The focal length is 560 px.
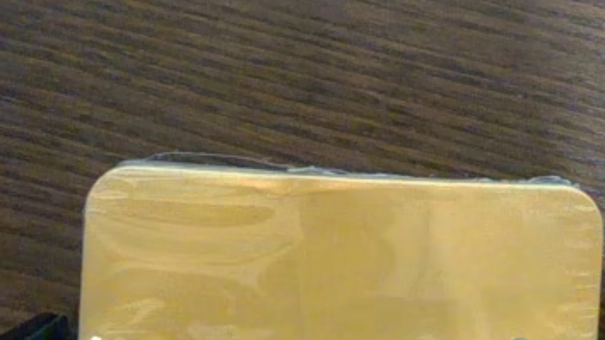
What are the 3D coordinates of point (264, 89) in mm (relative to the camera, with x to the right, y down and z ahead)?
(-7, -15, 101)

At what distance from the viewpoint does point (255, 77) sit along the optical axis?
101 mm

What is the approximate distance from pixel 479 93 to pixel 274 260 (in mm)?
47

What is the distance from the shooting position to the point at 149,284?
0.288 ft

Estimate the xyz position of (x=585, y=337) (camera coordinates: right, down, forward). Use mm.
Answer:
(44, 26, 85)

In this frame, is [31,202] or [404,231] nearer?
[404,231]

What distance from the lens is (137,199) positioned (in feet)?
0.287

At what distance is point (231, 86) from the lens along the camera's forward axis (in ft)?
0.332

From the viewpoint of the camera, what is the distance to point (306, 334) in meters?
0.086

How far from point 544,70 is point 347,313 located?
2.15 inches

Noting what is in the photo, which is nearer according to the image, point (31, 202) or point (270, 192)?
point (270, 192)

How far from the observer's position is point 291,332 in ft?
0.282

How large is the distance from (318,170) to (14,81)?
0.192ft

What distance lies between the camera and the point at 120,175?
8.8cm

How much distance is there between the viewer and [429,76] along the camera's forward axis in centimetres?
9.8

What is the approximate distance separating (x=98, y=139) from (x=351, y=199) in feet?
0.164

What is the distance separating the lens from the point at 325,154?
0.329ft

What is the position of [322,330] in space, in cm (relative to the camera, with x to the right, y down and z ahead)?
(0.3, 2.4, 8.6)

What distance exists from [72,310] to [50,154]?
0.095 ft
